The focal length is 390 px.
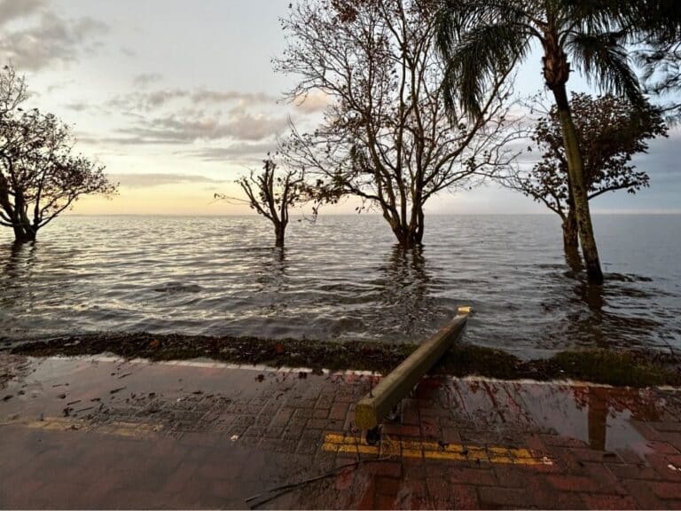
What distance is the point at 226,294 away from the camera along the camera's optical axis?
10609 millimetres

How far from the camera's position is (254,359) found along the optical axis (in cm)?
531

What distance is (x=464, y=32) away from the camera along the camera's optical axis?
34.1ft

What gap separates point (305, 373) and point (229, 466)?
185 centimetres

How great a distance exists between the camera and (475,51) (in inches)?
396

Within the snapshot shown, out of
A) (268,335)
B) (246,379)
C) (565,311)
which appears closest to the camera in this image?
(246,379)

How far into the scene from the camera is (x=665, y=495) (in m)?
2.75

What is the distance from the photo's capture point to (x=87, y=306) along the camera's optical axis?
9.04m

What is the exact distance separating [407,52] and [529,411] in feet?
63.9

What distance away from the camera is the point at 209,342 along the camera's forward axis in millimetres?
6035

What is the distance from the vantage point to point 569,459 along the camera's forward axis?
10.4 ft

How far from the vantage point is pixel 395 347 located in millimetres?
5996

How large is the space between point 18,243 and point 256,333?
2739 centimetres

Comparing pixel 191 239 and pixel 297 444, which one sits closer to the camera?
pixel 297 444

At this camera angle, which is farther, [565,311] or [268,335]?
[565,311]

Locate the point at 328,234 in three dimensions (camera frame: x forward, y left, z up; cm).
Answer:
(3947, 120, 210)

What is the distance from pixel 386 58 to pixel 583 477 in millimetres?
20114

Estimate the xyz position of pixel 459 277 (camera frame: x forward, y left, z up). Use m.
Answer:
(13.56, -4.12, -0.75)

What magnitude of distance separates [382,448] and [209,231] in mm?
46478

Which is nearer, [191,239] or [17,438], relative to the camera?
[17,438]

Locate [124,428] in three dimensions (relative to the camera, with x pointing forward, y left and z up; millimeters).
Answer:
(3605, 1983, -1584)

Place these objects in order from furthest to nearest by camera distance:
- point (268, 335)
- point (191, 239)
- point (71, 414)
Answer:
point (191, 239)
point (268, 335)
point (71, 414)

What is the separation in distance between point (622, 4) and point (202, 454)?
38.3 feet
